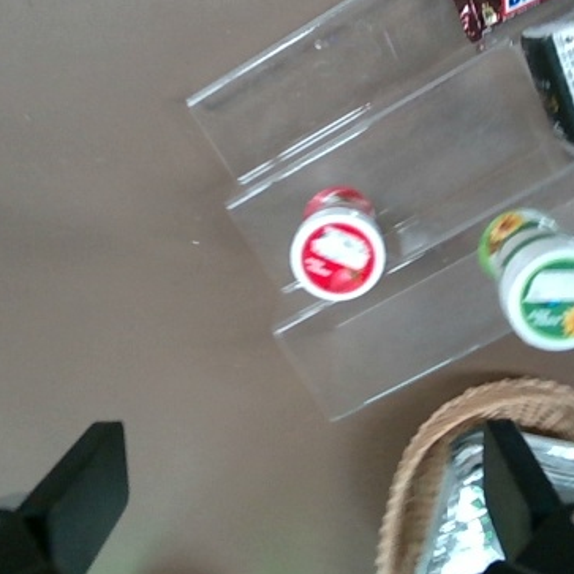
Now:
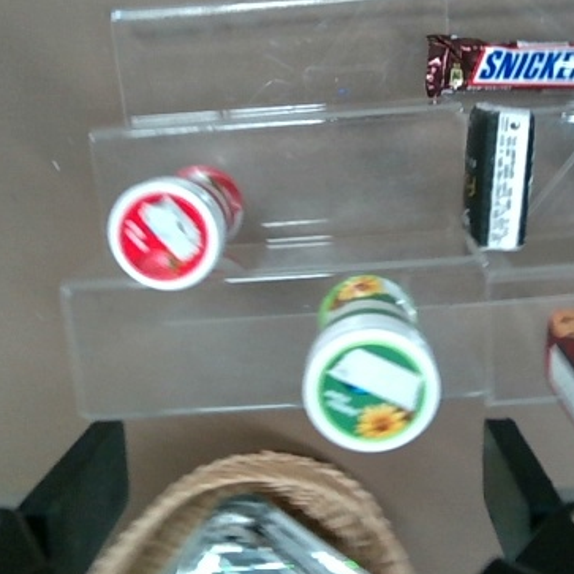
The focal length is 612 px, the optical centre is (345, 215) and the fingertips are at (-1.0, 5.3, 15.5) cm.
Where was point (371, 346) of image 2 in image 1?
[548, 266]
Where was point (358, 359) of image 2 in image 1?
[542, 281]
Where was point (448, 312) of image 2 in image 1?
out of view
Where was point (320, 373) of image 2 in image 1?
[518, 305]
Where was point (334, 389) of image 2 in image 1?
[534, 311]
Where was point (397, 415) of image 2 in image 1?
out of view
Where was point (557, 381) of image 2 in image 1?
out of view
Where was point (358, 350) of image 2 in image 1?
[539, 274]
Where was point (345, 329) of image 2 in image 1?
[520, 264]
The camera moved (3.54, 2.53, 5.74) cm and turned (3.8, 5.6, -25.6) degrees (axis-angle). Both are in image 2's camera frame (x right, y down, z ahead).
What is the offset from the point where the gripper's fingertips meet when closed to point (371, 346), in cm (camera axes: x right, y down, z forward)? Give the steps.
In image 1: (548, 266)
Lens distortion: small
With the camera's turn undone = (548, 266) rotated by (-3.8, -5.6, 25.6) degrees = (438, 373)
Disparity in x = 438 − 371 = 67 px
Pixels from centre = 438 − 345 = 93 px
Depth = (focal length × move right − pixels from centre × move ahead) ÷ disparity = (612 × 3.54 − 93 × 5.74) ÷ 67 = (2166.48 − 533.82) ÷ 67 = 1632.66 ÷ 67 = 24.4 cm
Right of the camera = (x − centre x) × depth ÷ focal length = (371 − 345) × 24.4 ÷ 612 = 1.0 cm
Down from the camera = (y − centre y) × depth ÷ focal length = (346 − 215) × 24.4 ÷ 612 = 5.2 cm
Offset = (right, down, depth) − fingertips = (1.0, 5.2, 24.4) − (-1.0, 5.3, 15.5) = (2.0, -0.1, 8.9) cm
Between the fingers? no
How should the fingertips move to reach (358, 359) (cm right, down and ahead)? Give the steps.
In image 1: (542, 281)
Lens distortion: small
With the camera's turn undone = (542, 281) rotated by (-3.8, -5.6, 25.6) degrees = (426, 384)
Disparity in x = 426 − 358 = 68 px
Pixels from centre = 426 − 345 = 81 px
Depth = (focal length × move right − pixels from centre × move ahead) ÷ disparity = (612 × 3.54 − 81 × 5.74) ÷ 68 = (2166.48 − 464.94) ÷ 68 = 1701.54 ÷ 68 = 25.0 cm
Right of the camera = (x − centre x) × depth ÷ focal length = (358 − 345) × 25.0 ÷ 612 = 0.5 cm
Down from the camera = (y − centre y) × depth ÷ focal length = (359 − 215) × 25.0 ÷ 612 = 5.9 cm
Offset = (right, down, depth) − fingertips = (0.5, 5.9, 25.0) − (-1.0, 5.3, 15.5) = (1.5, 0.6, 9.5) cm
Between the fingers? no
